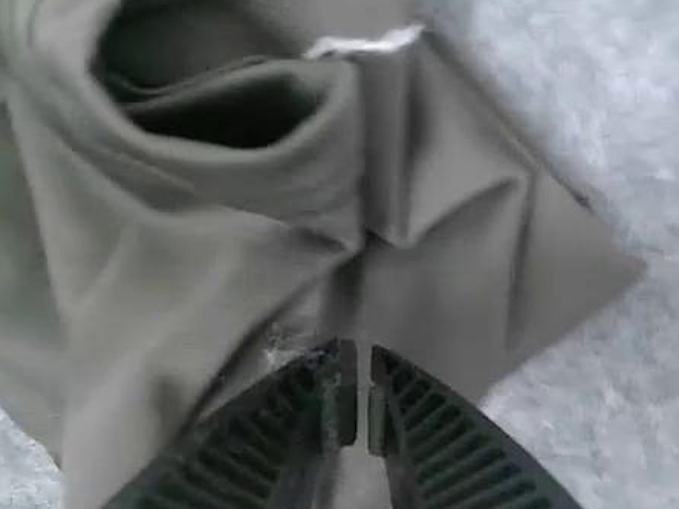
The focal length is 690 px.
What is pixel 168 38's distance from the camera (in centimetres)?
14.9

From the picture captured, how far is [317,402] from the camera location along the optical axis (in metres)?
0.12

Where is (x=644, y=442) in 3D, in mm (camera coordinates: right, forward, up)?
(83, 181, -51)

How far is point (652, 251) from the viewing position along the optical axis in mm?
168

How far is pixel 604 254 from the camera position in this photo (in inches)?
6.41

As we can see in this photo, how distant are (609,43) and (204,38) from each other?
92 millimetres

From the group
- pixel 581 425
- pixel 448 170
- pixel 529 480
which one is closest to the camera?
pixel 529 480

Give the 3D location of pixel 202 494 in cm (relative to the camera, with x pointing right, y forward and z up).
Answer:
(-1.7, 9.2, -3.1)

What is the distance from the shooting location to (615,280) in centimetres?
16.7

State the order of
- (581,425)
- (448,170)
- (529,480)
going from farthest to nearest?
(581,425)
(448,170)
(529,480)

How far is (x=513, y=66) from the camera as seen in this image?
6.23 inches

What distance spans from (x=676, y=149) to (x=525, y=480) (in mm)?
105

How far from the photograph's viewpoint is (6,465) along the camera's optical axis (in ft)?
0.62

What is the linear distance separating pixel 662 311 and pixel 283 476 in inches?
4.67

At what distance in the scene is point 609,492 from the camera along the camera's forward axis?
18.6 centimetres

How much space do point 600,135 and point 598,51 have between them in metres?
0.02

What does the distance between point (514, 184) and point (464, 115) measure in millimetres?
19

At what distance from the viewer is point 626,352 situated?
0.17 meters

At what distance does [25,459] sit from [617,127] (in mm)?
171

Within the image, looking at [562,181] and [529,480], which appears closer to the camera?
[529,480]

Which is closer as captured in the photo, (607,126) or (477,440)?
(477,440)

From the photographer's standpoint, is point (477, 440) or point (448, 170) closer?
point (477, 440)

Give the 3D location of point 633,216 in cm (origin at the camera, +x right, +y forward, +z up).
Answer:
(7.3, 16.6, 1.0)
